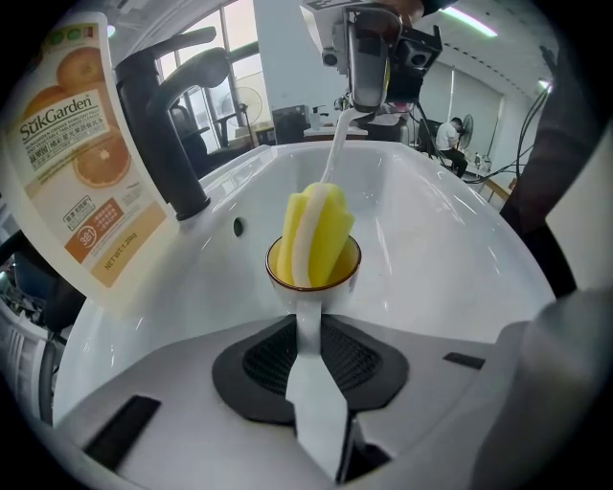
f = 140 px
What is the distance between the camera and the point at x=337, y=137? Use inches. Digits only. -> 4.1
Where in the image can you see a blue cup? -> not in this picture
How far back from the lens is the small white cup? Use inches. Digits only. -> 4.1
